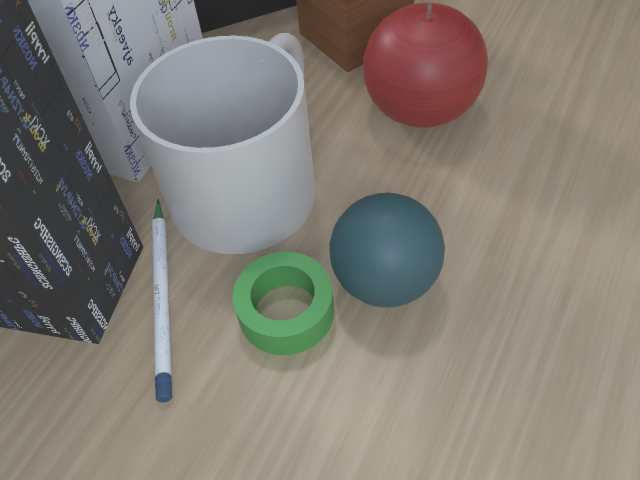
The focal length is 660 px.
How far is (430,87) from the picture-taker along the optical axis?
14.45 inches

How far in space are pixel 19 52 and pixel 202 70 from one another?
130 mm

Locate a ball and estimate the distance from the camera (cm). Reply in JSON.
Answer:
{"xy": [387, 250], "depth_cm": 29.7}

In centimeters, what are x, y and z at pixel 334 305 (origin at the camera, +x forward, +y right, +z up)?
(34.1, 0.8, -3.4)

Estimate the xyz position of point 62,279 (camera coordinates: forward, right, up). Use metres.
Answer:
(0.295, -0.115, -0.018)

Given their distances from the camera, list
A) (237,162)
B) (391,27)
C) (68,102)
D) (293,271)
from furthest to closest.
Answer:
(391,27)
(293,271)
(237,162)
(68,102)

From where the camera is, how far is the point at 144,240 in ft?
1.231

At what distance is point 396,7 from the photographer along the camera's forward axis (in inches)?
17.30

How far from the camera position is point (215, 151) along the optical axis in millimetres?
301

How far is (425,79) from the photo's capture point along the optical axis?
36.5cm

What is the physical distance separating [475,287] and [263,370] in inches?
4.62

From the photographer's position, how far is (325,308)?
1.045 feet

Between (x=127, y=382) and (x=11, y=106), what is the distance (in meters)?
0.144

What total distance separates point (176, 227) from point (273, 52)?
0.370ft

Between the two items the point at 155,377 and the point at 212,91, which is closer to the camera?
the point at 155,377

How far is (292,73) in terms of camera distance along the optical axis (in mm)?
340

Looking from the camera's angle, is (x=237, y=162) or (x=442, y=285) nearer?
(x=237, y=162)

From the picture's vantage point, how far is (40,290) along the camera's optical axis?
299 mm
